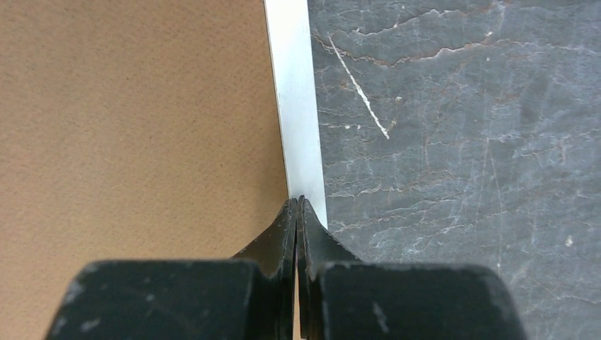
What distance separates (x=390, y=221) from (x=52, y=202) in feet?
0.596

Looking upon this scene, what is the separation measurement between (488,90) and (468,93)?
0.050 feet

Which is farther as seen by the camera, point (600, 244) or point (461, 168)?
point (600, 244)

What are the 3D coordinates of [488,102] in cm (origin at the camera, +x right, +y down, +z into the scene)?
(12.2, -4.4, 19.6)

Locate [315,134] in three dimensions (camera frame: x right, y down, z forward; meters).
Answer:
(0.008, -0.018, 0.155)

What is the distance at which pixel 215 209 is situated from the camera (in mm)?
150

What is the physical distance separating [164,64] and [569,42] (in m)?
0.247

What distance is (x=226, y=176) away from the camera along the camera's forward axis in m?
0.147

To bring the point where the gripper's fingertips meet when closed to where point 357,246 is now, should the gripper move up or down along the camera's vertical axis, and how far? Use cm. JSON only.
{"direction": "down", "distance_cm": 3.3}

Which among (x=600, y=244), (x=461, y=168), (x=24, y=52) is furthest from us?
(x=600, y=244)

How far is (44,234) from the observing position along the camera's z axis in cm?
13.3

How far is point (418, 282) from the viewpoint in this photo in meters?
0.032

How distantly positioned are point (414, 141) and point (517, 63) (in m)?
0.084

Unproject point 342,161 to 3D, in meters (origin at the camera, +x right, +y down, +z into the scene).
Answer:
(0.026, -0.006, 0.180)

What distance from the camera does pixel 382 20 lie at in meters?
0.164

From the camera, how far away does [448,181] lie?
204mm

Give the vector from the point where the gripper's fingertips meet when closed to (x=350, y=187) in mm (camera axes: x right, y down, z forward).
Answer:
(33, -7, 37)

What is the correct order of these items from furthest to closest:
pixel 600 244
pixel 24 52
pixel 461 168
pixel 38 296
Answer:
pixel 600 244
pixel 461 168
pixel 38 296
pixel 24 52

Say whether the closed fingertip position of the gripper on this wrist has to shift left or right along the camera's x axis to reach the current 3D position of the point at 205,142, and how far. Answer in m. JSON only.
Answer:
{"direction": "left", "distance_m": 0.041}

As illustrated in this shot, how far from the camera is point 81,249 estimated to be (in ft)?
0.457

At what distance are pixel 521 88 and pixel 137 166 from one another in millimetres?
232

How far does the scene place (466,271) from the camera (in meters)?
0.033

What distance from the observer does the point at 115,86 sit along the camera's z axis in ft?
0.409

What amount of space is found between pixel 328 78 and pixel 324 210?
7.2cm

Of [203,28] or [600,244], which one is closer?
[203,28]

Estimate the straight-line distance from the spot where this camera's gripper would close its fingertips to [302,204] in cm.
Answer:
1.6
